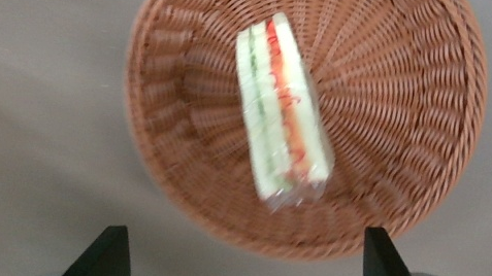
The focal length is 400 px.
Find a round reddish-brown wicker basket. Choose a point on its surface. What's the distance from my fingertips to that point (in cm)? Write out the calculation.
Where the fingertips would meet: pixel (249, 233), depth: about 16.3 cm
Round reddish-brown wicker basket: pixel (385, 27), depth: about 34.9 cm
Ahead = object depth - fingertip depth = 34.9 - 16.3 = 18.6 cm
Right of the fingertips: about 10.5 cm
Down from the fingertips: about -12.0 cm
Straight-line distance = sqrt(ahead^2 + right^2 + down^2) = sqrt(18.6^2 + 10.5^2 + (-12.0)^2) = 24.5 cm
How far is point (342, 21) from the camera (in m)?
0.351
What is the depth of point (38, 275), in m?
0.441
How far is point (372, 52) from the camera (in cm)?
35.2
